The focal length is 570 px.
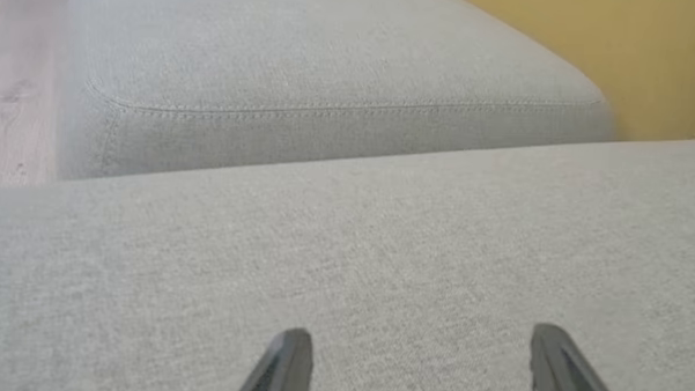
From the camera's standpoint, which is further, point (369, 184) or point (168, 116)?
point (168, 116)

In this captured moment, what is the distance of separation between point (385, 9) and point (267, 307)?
21.89 inches

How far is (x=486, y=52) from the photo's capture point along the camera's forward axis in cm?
63.0

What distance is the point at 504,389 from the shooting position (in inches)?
6.30

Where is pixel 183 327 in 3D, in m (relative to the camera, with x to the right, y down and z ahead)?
(-0.051, 0.042, 0.180)

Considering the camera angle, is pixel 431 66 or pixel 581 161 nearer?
pixel 581 161

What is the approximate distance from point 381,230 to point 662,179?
19.9cm

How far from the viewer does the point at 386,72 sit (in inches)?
21.76

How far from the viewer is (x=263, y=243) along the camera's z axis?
0.230m

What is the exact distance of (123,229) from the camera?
23.8 centimetres

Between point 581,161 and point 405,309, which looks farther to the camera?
point 581,161

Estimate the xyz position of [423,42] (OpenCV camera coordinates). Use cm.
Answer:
(8.0, -15.6, 61.1)

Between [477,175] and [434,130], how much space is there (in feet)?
0.755

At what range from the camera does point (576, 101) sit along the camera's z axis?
611 millimetres

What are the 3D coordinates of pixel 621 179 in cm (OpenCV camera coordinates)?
(16.2, -1.1, 32.4)

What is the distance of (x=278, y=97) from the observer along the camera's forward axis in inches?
19.82

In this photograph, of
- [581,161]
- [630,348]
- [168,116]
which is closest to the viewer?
[630,348]

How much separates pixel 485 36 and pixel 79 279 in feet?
1.944

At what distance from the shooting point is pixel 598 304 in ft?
0.661

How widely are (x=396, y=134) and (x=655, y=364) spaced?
0.374 meters

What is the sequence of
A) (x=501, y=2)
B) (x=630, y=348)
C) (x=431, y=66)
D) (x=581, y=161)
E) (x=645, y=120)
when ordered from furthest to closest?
(x=501, y=2) → (x=645, y=120) → (x=431, y=66) → (x=581, y=161) → (x=630, y=348)

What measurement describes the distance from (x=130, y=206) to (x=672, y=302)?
23.2 centimetres

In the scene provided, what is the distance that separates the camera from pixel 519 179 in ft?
1.026
